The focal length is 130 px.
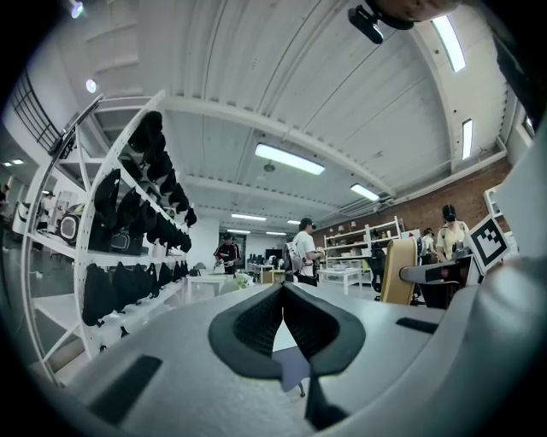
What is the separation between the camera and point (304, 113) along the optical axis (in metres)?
1.46

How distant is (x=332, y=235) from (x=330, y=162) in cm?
342.2

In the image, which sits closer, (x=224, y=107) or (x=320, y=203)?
(x=224, y=107)

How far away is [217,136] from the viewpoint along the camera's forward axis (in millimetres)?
1783

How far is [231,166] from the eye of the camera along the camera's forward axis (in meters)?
2.52

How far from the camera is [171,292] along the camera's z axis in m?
1.15

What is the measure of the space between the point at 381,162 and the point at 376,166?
0.16 meters

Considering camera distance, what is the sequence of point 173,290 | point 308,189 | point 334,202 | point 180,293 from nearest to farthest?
point 173,290
point 180,293
point 308,189
point 334,202

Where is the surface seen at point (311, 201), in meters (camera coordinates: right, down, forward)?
(1.097, -0.549, 4.051)

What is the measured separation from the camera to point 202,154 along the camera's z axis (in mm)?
2118

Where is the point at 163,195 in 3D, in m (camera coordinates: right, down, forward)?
(-0.977, -0.206, 0.892)

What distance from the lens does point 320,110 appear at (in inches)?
54.68

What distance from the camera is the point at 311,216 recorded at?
5.23m

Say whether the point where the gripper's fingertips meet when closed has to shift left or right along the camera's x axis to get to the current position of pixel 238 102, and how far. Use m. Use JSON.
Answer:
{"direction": "left", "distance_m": 0.512}

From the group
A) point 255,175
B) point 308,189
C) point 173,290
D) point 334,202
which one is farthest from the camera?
point 334,202

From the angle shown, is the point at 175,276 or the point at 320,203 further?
the point at 320,203

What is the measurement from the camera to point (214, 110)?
46.79 inches

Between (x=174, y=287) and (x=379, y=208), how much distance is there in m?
5.38

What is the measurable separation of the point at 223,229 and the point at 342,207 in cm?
492.3

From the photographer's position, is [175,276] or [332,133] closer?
[175,276]

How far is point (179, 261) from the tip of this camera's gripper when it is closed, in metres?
2.03

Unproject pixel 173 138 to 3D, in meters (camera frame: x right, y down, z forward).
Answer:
(-1.711, -1.332, 1.594)

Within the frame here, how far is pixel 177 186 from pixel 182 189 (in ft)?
0.24

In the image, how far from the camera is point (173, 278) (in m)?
1.23

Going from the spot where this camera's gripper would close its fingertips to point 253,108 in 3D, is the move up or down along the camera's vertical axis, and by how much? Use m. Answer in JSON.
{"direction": "up", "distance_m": 1.513}

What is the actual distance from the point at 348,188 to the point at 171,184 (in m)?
3.73

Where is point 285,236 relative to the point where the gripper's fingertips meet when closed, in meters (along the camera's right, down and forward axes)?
(0.345, 0.776, 5.767)
